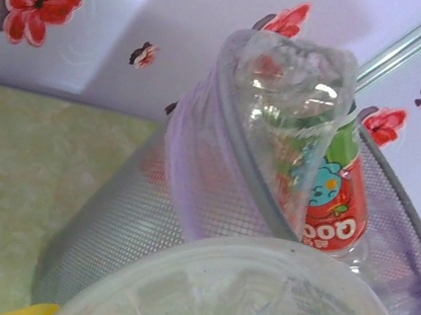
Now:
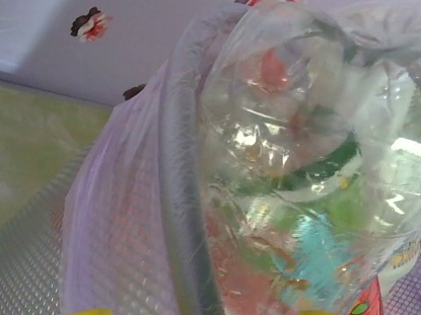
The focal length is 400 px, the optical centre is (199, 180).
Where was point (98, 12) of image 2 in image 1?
[150, 45]
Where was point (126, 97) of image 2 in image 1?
[167, 110]
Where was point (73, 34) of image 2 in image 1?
[130, 63]
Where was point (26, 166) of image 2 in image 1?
[101, 162]
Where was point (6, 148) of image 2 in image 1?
[87, 149]
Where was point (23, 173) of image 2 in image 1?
[100, 167]
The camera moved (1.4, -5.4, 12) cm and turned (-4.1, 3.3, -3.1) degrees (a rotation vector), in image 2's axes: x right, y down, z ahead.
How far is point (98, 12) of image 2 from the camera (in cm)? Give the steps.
In image 1: (150, 45)
Lens distortion: small
Without the rotation = (150, 45) rotated by (4.1, -3.3, 3.1) degrees = (133, 8)
Disparity in x = 133 − 98 = 35 px
Pixels from centre = 133 − 199 = -66 px
Depth = (focal length × move right − pixels from centre × move ahead) / disparity = (400 × 1.4 − (-66) × 12) / 35 = (560 − (-792)) / 35 = 1352 / 35 = 38.6 cm
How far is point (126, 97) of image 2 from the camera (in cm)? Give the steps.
In image 1: (167, 110)
Lens distortion: small
Without the rotation = (167, 110) rotated by (4.1, -3.3, 3.1) degrees = (148, 77)
Disparity in x = 148 − 126 = 22 px
Pixels from centre = 148 − 199 = -51 px
Depth = (focal length × move right − pixels from centre × move ahead) / disparity = (400 × 1.4 − (-51) × 12) / 22 = (560 − (-612)) / 22 = 1172 / 22 = 53.3 cm
